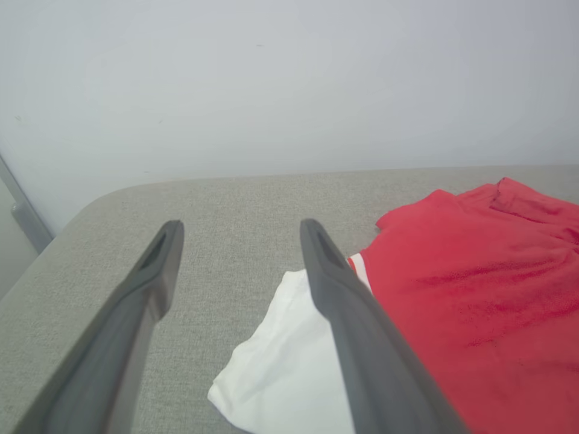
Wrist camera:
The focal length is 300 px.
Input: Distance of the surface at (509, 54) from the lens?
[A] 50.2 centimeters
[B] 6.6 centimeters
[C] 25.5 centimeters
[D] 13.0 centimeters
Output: [A] 50.2 centimeters
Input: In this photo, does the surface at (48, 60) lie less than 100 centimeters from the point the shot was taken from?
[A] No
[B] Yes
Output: [B] Yes
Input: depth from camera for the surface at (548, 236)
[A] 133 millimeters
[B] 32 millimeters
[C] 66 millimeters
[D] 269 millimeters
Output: [D] 269 millimeters
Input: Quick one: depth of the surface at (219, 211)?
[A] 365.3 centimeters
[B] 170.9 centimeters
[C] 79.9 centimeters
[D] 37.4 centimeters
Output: [D] 37.4 centimeters
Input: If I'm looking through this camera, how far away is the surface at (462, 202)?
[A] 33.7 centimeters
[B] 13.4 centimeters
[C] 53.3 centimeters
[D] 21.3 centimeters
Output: [A] 33.7 centimeters
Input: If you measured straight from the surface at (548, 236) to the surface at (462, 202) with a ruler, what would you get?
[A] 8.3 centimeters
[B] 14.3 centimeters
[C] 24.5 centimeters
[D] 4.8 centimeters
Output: [A] 8.3 centimeters
